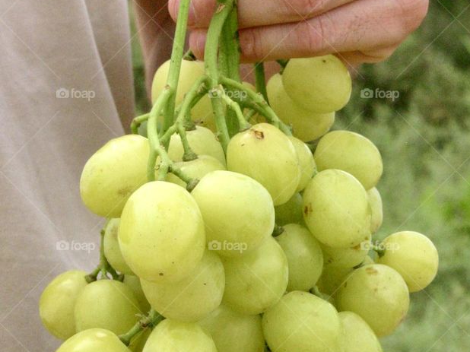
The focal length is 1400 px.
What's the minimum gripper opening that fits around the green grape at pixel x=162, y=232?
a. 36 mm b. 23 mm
b.
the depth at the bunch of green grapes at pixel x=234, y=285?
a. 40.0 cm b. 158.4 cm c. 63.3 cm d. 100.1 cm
a.
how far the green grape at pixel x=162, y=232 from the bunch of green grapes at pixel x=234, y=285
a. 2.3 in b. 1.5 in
b.
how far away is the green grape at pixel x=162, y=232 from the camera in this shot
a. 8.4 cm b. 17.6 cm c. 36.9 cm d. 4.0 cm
c.
